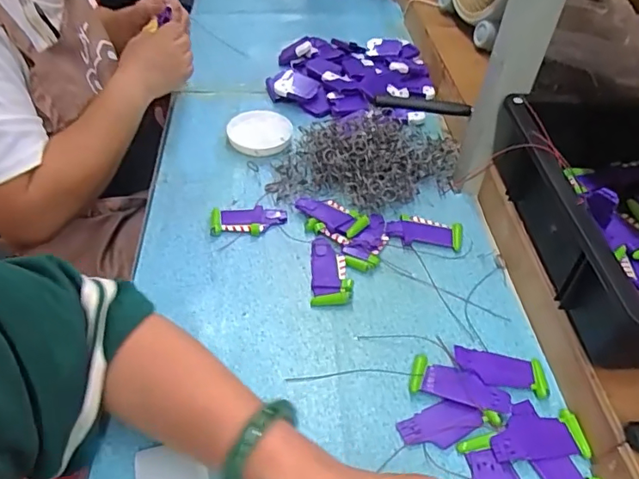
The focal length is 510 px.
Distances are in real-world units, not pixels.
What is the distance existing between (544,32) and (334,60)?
0.431m

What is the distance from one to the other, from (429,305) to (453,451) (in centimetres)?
15.5

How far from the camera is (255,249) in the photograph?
1.941 feet

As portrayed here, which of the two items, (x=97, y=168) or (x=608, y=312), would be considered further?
(x=97, y=168)

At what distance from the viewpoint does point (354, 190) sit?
651 mm

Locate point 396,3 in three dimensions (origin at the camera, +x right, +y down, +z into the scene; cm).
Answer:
(17.3, -52.8, 113.7)

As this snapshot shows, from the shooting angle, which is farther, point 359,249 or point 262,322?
point 359,249

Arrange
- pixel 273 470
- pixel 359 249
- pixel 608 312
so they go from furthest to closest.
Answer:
pixel 359 249 > pixel 608 312 > pixel 273 470

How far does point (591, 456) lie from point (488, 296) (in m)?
0.181

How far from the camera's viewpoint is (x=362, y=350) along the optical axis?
19.73 inches

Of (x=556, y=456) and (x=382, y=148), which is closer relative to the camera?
(x=556, y=456)

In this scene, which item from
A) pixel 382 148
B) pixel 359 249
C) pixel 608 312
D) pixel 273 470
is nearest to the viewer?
pixel 273 470

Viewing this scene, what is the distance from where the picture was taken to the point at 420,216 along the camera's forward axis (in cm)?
63.9

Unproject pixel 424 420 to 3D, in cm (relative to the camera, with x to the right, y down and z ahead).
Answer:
(9.4, 16.3, 44.9)

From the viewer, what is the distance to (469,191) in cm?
66.4

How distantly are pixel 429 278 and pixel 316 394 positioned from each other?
0.187 metres

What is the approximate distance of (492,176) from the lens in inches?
24.71

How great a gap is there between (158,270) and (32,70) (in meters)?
0.289

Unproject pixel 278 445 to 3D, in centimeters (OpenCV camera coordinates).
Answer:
(-2.6, 13.2, 32.1)

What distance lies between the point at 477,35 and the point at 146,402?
75.6 cm

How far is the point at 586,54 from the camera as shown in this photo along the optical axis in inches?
25.43

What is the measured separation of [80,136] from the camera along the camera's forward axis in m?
0.678

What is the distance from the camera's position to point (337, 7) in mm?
1170
